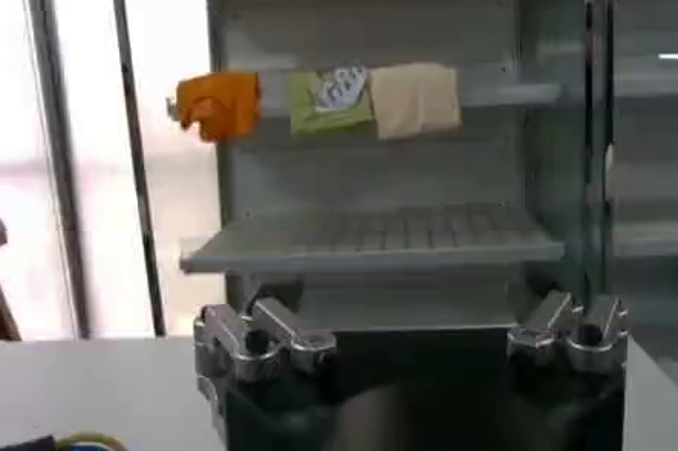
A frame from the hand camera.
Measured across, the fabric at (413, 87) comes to 18 centimetres.
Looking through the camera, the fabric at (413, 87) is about 113 centimetres away.
